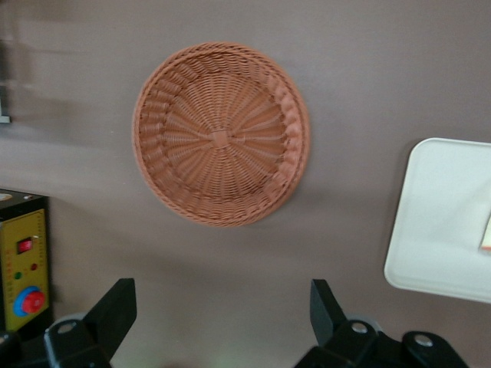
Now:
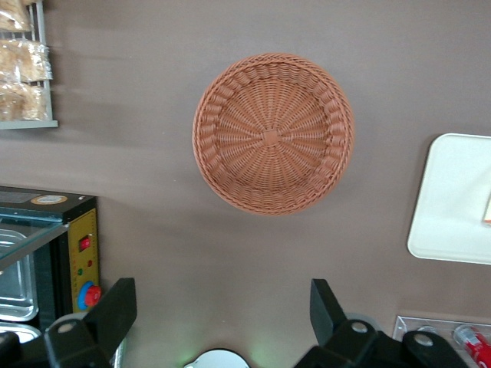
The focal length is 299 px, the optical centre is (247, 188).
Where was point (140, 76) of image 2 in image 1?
[89, 71]
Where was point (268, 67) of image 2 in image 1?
[213, 58]
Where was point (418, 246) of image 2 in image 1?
[398, 273]
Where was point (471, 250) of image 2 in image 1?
[466, 283]
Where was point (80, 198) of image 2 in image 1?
[26, 197]
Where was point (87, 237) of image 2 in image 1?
[29, 239]
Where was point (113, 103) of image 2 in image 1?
[63, 99]
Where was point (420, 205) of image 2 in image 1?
[399, 224]
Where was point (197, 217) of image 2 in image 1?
[147, 224]
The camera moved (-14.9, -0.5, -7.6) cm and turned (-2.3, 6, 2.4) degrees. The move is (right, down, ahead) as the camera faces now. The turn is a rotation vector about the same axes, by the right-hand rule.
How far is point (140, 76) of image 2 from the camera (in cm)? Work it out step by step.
In image 1: (89, 71)
Lens distortion: small
With the camera's turn undone = (89, 71) rotated by (2.3, -6, -2.4) degrees = (38, 57)
Shift in x = 38 − 140 = -102 px
Pixels from centre = 38 − 247 = -209 px
Depth = (focal length × move right − pixels from centre × move ahead) ÷ shift = (299 × (-14.9) − (-209) × (-7.6)) ÷ (-102) = (-4455.1 − 1588.4) ÷ (-102) = -6043.5 ÷ (-102) = 59.2 cm
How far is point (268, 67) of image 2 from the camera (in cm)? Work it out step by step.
In image 1: (213, 58)
Lens distortion: small
With the camera's turn undone = (213, 58) rotated by (2.3, -6, -2.4) degrees = (174, 43)
Shift in x = 174 − 268 = -94 px
Pixels from centre = 174 − 247 = -73 px
Depth = (focal length × move right − pixels from centre × move ahead) ÷ shift = (299 × (-14.9) − (-73) × (-7.6)) ÷ (-94) = (-4455.1 − 554.8) ÷ (-94) = -5009.9 ÷ (-94) = 53.3 cm
